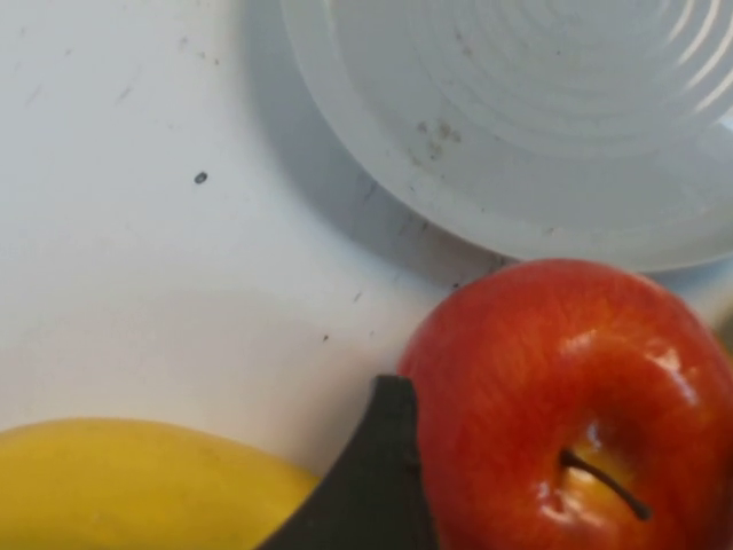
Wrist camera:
| the apple at (572, 389) z-depth | 5.5 inches |
| the surface at (150, 433) depth estimate | 8.0 inches |
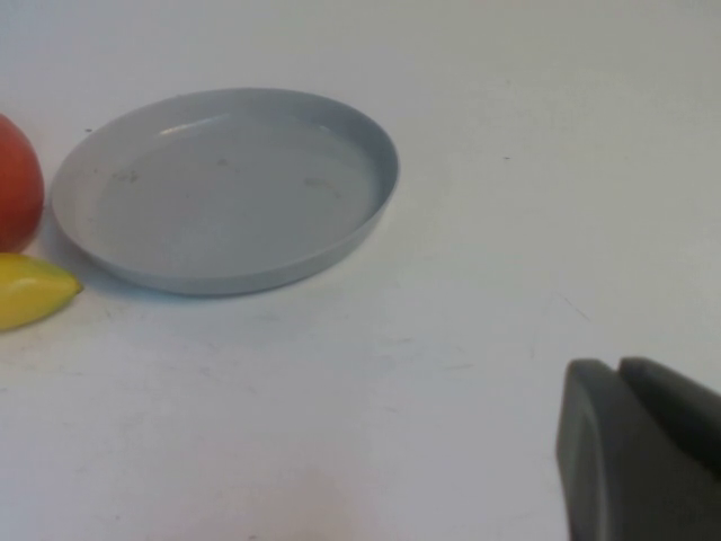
| the grey plate at (224, 191) z-depth | 15.0 inches |
| the surface at (629, 100) depth estimate | 18.1 inches |
